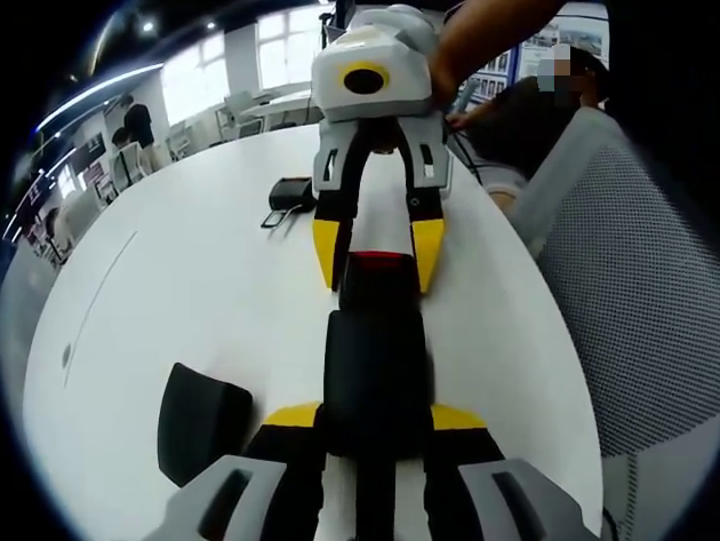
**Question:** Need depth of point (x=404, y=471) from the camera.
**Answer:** Roughly 89mm

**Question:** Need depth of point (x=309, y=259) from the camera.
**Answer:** Roughly 195mm

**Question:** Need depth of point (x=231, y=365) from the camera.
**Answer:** Roughly 133mm

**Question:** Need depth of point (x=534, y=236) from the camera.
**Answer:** Roughly 223mm

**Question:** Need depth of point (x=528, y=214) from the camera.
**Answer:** Roughly 224mm

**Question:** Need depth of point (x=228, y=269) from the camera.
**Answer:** Roughly 194mm

